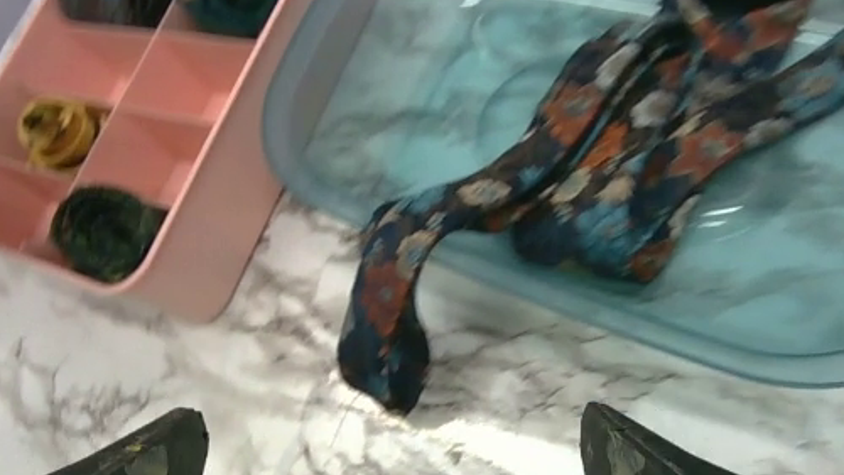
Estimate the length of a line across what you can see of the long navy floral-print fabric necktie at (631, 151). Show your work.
Actual span ≈ 10.6 cm
Edges: (563, 69), (686, 217)
Span in the image = √((686 − 563)² + (217 − 69)²) = 192 px
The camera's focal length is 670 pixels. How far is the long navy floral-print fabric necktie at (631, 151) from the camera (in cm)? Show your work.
Depth = focal length × actual span ÷ span in the image = 670 × 10.6 ÷ 192 = 37.0 cm
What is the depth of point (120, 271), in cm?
39.3
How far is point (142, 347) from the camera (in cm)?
46.1
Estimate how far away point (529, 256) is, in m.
0.35
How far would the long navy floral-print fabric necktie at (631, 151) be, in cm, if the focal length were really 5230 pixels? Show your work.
Depth = focal length × actual span ÷ span in the image = 5230 × 10.6 ÷ 192 = 288.7 cm
